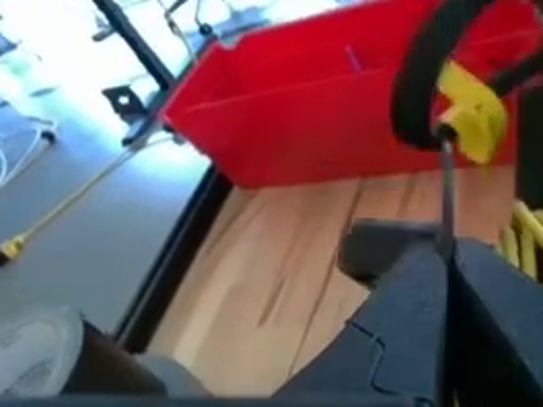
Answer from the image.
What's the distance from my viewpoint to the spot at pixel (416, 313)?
roughly 3.0 in
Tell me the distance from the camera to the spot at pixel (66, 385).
roughly 13.6 in
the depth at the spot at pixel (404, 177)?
roughly 20.3 in
